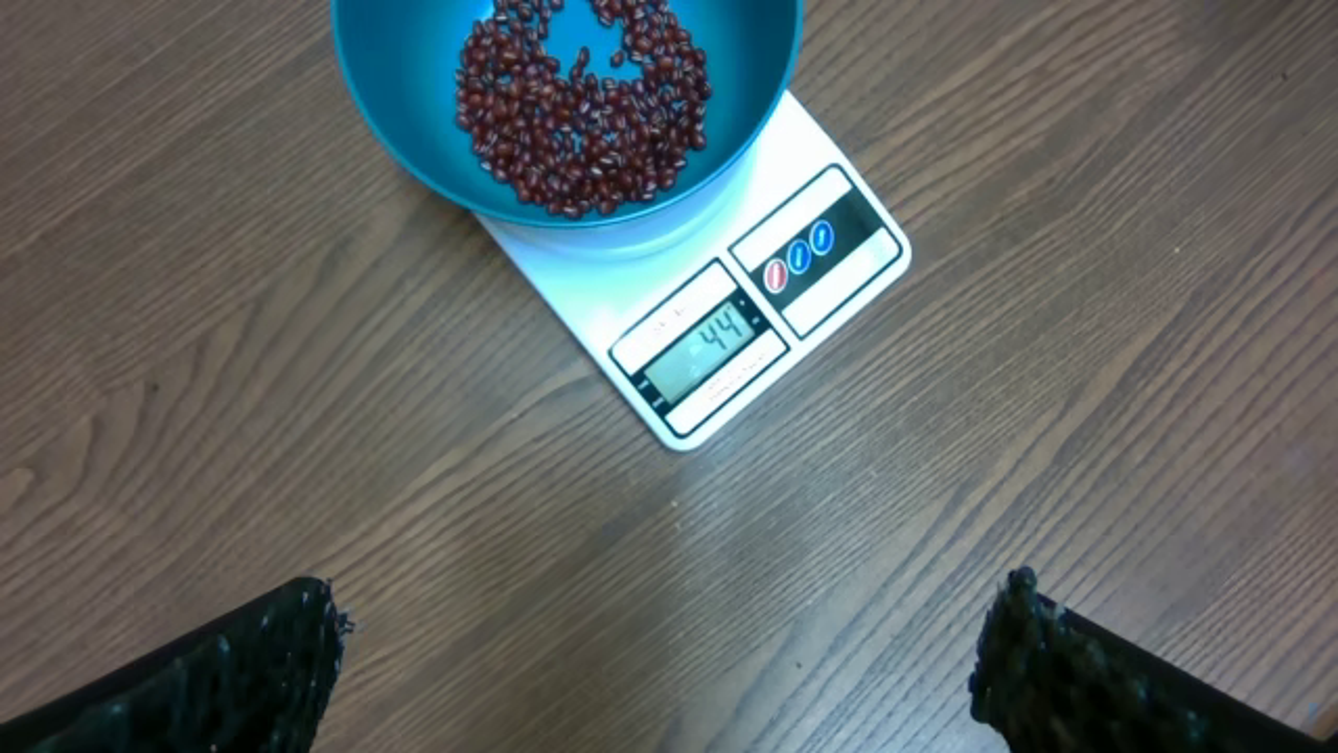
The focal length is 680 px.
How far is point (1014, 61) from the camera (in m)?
0.351
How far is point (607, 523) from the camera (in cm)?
32.6
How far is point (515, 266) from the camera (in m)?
0.334
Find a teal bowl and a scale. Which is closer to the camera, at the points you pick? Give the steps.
Teal bowl: at (398, 34), depth: about 26.7 cm
Scale: at (703, 291), depth: about 31.4 cm
Depths: 26.7 < 31.4
Closer: teal bowl
